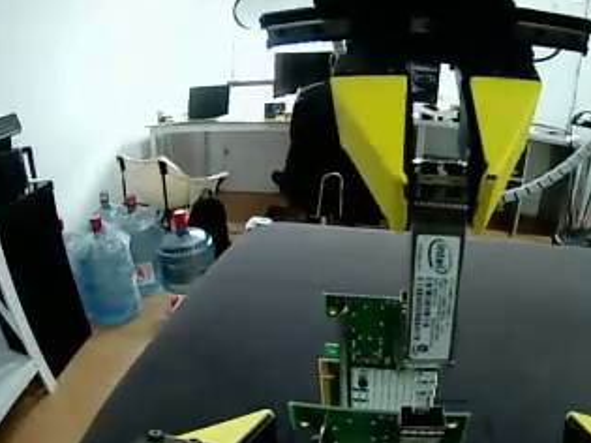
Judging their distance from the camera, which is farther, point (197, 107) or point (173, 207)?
point (197, 107)

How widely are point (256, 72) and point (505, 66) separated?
3090 millimetres

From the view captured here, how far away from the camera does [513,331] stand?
1.232 ft

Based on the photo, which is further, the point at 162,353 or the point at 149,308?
the point at 149,308

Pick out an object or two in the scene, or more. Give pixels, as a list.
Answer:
- slim silver optical module [434, 295]

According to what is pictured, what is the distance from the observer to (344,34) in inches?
6.72

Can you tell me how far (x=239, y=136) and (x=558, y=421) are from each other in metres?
3.184

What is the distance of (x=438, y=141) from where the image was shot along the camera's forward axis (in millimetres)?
2577

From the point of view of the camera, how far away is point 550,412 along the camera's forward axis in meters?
0.262

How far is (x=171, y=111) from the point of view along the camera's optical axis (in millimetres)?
2859

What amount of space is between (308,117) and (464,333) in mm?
1595

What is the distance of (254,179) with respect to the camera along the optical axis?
3.327 m

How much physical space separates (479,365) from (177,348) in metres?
0.313

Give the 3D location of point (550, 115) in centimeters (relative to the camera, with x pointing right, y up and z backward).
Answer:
(180.2, 85.7, -240.2)

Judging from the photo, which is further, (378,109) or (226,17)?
(226,17)

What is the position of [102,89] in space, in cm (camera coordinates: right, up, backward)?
(-121.8, 80.1, -210.0)

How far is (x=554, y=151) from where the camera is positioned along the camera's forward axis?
2314 mm

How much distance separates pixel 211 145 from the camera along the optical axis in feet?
10.923
